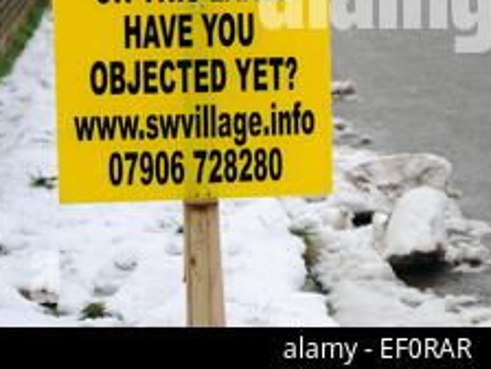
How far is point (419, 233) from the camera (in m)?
4.801
